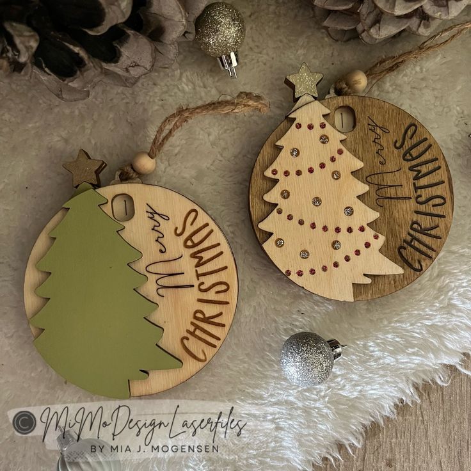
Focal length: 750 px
the wooden christmas ornament @ 132,276 / the gold wooden star @ 85,169 distance (centimetres):
5.5
pixel 418,64 range from camera (centimetres):
38.1
measured depth of the wooden christmas ornament @ 132,276 (centimetres):
34.5
the silver glitter bauble @ 308,358 depth value (centimetres):
34.3
